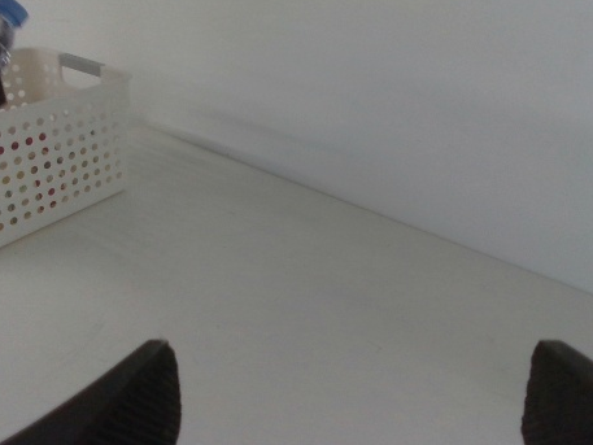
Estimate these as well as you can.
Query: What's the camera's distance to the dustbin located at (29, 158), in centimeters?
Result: Maybe 61.4 cm.
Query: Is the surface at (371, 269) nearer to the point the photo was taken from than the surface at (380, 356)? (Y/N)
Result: N.
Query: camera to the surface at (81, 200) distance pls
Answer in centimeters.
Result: About 69.7 cm.
